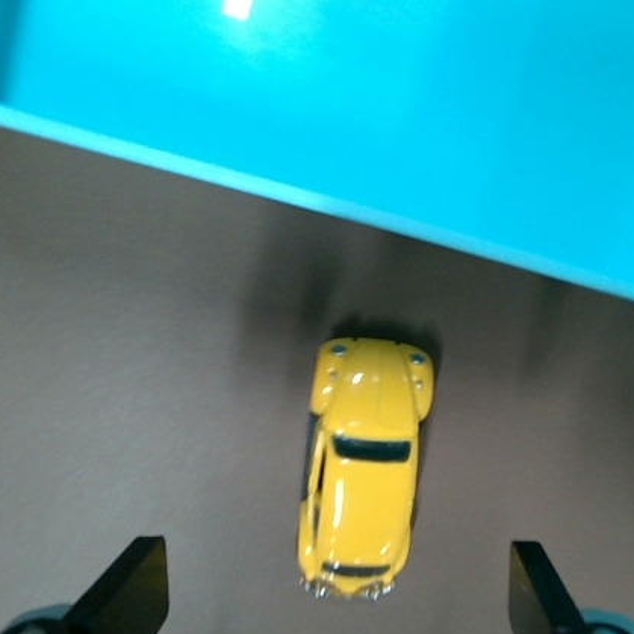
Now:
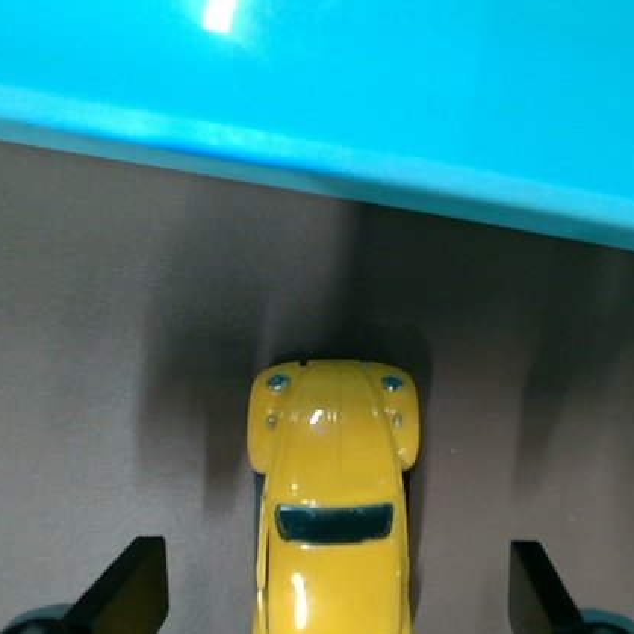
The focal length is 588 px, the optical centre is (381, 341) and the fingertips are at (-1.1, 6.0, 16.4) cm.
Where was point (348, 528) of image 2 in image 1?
[380, 454]
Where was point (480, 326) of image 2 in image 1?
[480, 325]
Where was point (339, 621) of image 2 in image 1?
[365, 516]
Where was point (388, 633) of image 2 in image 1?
[396, 532]
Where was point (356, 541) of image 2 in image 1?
[384, 462]
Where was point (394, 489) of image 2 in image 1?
[412, 431]
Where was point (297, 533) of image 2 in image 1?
[345, 453]
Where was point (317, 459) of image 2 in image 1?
[362, 405]
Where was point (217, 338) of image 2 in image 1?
[294, 310]
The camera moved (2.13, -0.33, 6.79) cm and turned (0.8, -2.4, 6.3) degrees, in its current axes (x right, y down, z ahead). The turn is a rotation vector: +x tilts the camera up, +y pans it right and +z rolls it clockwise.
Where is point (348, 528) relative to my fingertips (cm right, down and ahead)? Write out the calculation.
Match in image 1: (380, 454)
Lens distortion: small
Without the rotation = (380, 454) rotated by (-0.8, 2.4, -6.3) degrees = (418, 461)
Disparity in x = 418 - 348 = 70 px
Pixels from centre = 418 - 381 = 37 px
Depth = (focal length · move right - pixels from centre · move ahead) / disparity = (588 · 2.13 - 37 · 6.79) / 70 = (1252.44 - 251.23) / 70 = 1001.21 / 70 = 14.3 cm
Right of the camera = (x - centre x) · depth / focal length = (348 - 381) · 14.3 / 588 = -0.8 cm
Down from the camera = (y - centre y) · depth / focal length = (528 - 341) · 14.3 / 588 = 4.5 cm
From the fingertips = (right, down, depth) - fingertips = (-0.8, 4.5, 14.3) - (-1.1, 6.0, 16.4) = (0.3, -1.5, -2.1) cm
Between the fingers? maybe
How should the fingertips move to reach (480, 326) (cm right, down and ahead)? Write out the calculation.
Match in image 1: (480, 325)
Lens distortion: small
Without the rotation = (480, 325) rotated by (-0.8, 2.4, -6.3) degrees = (503, 321)
Disparity in x = 503 - 480 = 23 px
Pixels from centre = 503 - 381 = 122 px
Depth = (focal length · move right - pixels from centre · move ahead) / disparity = (588 · 2.13 - 122 · 6.79) / 23 = (1252.44 - 828.38) / 23 = 424.06 / 23 = 18.4 cm
Right of the camera = (x - centre x) · depth / focal length = (480 - 381) · 18.4 / 588 = 3.1 cm
Down from the camera = (y - centre y) · depth / focal length = (326 - 341) · 18.4 / 588 = -0.5 cm
From the fingertips = (right, down, depth) - fingertips = (3.1, -0.5, 18.4) - (-1.1, 6.0, 16.4) = (4.2, -6.5, 2.0) cm
Between the fingers? no
